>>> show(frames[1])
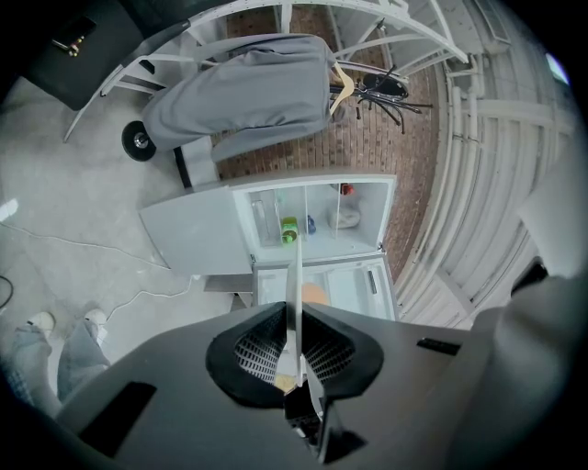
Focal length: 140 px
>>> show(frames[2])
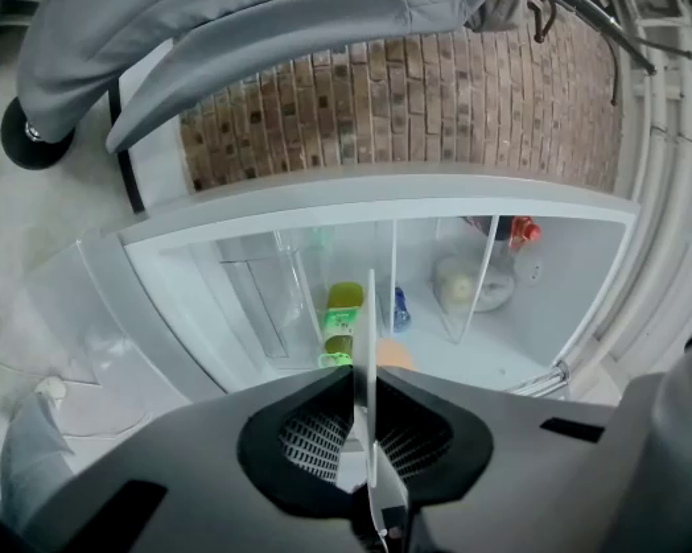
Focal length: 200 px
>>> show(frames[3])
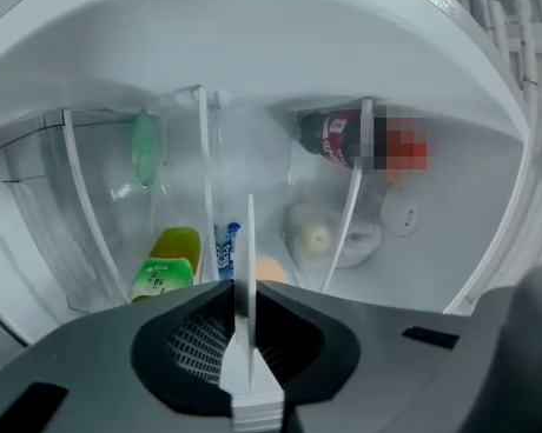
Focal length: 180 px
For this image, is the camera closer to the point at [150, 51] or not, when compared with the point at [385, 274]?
Yes
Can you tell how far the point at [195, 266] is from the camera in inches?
Around 16in.
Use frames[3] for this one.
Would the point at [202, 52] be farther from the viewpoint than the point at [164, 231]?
No
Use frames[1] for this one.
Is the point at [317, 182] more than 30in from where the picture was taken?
No
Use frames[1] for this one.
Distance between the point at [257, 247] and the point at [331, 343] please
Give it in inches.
About 32in, straight-line.
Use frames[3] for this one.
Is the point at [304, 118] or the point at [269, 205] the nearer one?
Going with the point at [304, 118].
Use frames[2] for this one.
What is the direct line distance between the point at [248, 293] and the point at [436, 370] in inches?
My estimate is 19in.
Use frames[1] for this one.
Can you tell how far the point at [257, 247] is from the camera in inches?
Close to 33in.
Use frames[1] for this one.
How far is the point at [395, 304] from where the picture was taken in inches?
Estimated at 23in.
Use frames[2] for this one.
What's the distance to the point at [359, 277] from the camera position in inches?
I'd say 28in.
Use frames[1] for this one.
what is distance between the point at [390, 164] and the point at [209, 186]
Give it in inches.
I get 57in.
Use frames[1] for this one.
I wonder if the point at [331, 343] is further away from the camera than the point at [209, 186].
No
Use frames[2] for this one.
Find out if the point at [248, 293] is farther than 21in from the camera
No
